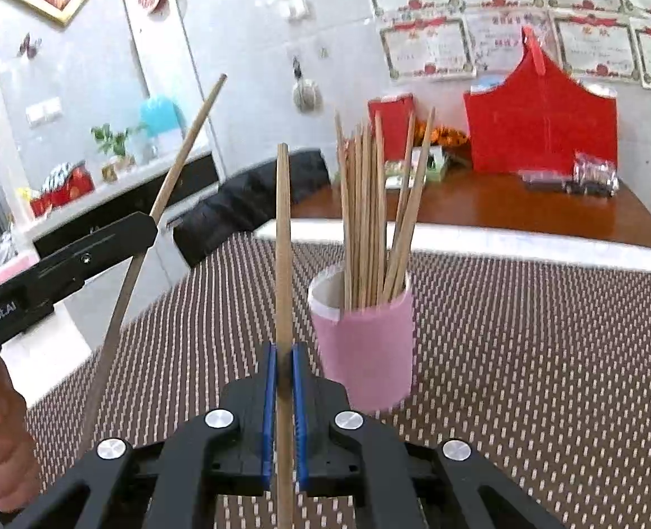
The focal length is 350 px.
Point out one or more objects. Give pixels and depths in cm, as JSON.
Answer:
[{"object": "round pink cup", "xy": [364, 341], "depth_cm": 24.1}]

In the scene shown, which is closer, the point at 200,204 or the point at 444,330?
the point at 444,330

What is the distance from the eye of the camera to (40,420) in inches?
11.67

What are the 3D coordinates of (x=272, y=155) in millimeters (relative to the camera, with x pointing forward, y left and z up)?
(1314, 202, 430)

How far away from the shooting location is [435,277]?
0.439 metres

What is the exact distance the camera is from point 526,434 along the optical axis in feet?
0.719

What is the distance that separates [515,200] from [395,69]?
0.582 m

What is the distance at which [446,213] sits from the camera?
61.4cm

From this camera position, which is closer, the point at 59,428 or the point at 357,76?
the point at 59,428

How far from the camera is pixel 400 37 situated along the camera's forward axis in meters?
0.864

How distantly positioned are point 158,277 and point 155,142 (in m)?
0.607

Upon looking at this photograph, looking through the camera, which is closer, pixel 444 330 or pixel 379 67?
pixel 444 330

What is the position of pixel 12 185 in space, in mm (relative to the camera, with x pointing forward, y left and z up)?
(896, 1179, 312)

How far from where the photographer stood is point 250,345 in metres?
0.387

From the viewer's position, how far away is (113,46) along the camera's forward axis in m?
1.172

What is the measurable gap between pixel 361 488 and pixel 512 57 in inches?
41.76

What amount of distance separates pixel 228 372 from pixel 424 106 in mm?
938

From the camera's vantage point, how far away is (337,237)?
603mm
